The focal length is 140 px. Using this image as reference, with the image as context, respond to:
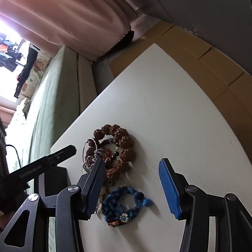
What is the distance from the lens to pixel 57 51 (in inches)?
49.09

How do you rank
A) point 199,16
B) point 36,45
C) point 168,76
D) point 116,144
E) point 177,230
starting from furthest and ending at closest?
1. point 36,45
2. point 199,16
3. point 116,144
4. point 168,76
5. point 177,230

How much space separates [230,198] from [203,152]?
73mm

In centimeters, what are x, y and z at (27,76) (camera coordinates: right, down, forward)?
(-129.5, -65.4, 142.3)

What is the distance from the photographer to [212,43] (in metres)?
0.566

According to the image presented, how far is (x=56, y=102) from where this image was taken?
61.7cm

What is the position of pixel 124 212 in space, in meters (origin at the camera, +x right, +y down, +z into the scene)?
(-0.003, 0.118, 0.166)

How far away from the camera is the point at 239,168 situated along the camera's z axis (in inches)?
3.73

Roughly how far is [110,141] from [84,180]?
5.33 inches

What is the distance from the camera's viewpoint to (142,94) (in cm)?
21.2

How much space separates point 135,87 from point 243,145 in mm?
479

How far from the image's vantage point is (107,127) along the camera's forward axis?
222 millimetres

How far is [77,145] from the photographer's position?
11.90 inches

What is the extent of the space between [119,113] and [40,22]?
141.2 centimetres

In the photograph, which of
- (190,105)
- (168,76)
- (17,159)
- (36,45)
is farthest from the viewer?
(36,45)

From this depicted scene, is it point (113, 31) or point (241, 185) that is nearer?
point (241, 185)

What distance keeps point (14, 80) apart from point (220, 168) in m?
2.492

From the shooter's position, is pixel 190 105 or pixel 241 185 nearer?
pixel 241 185

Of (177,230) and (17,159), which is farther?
(17,159)

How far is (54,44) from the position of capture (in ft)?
3.847

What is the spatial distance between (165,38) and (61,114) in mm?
872

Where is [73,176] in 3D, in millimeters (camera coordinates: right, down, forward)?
(-115, 111, 278)

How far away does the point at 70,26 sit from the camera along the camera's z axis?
97.1 centimetres
